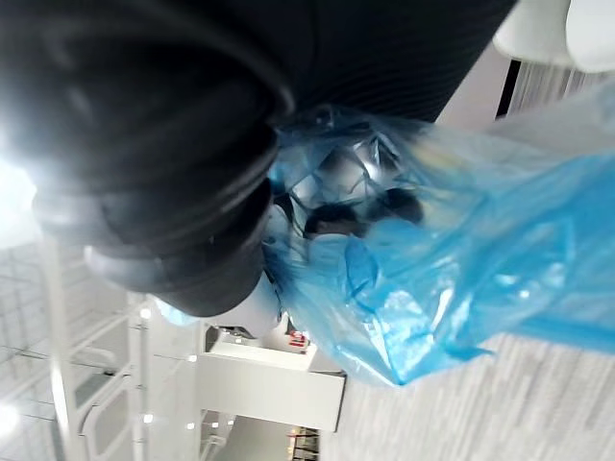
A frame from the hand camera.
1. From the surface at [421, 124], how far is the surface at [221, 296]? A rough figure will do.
0.08 m.
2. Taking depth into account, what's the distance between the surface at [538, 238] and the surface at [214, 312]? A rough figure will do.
0.10 m.
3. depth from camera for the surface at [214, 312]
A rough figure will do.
0.08 m.
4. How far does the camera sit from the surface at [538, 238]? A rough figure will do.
0.09 m.
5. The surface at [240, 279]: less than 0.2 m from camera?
Yes.
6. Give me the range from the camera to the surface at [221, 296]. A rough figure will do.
0.07 m.
